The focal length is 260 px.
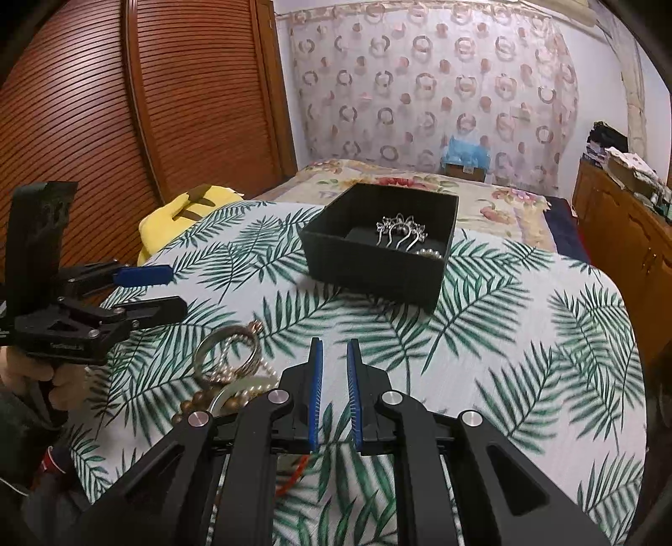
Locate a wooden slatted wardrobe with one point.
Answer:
(84, 126)

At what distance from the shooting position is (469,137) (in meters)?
1.548

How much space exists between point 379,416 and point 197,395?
0.507ft

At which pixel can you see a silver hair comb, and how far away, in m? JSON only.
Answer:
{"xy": [401, 231], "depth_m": 0.297}

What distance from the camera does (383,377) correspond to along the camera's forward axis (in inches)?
3.67

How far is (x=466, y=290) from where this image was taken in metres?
0.226

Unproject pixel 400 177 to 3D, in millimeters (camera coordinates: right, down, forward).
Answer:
(338, -543, 1215)

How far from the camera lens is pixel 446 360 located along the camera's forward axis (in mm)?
176

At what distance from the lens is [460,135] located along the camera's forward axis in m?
1.579

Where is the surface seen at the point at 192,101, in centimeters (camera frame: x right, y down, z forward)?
(-56.3, -72.3, 72.0)

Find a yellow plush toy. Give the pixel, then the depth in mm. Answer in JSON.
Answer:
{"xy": [185, 210], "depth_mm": 652}

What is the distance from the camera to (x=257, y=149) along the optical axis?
1.146 meters

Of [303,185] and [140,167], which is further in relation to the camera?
[303,185]

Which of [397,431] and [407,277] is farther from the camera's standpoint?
[407,277]

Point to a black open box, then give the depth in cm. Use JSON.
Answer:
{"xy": [370, 261], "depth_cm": 20.9}

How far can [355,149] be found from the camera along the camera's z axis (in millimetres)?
2012

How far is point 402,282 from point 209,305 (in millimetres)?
197

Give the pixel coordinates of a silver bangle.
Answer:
(202, 351)

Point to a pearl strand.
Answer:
[269, 383]

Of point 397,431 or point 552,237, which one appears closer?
point 397,431

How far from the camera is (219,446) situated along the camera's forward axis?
0.201 ft

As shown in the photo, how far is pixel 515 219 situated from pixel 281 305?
104.7 cm

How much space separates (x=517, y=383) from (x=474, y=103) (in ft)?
6.726
